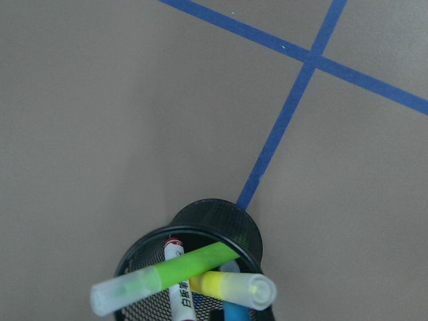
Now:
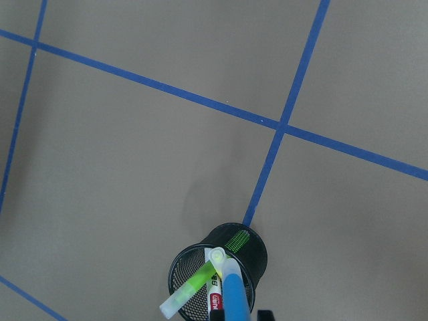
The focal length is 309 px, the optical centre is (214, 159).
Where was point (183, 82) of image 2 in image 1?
out of view
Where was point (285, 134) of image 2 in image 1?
[316, 70]
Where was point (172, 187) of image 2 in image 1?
[131, 141]
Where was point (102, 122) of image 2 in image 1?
[21, 31]
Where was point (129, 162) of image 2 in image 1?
[62, 97]
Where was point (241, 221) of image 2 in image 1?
[234, 199]
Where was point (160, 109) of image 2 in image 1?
[122, 16]
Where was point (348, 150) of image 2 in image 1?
[406, 100]
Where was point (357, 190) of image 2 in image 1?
[413, 160]
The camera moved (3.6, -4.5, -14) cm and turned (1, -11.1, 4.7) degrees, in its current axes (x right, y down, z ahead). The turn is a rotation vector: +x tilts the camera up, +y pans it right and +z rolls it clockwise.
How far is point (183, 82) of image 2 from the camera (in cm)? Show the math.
Same point in image 1: out of view, so can't triangulate
Estimated depth ~ 40.4 cm
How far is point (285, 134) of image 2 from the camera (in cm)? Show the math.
Same point in image 1: (316, 70)
Lens distortion: small
Corrected for the turn = (316, 70) rotated by (-1, 11.1, -4.7) degrees = (379, 57)
Parallax in x = 379 - 285 = 94 px
Pixels from centre = 379 - 214 = 165 px
Depth = (focal length * move right - pixels from centre * move ahead) / parallax = (309 * 3.6 - 165 * (-14)) / 94 = (1112.4 - (-2310)) / 94 = 3422.4 / 94 = 36.4 cm
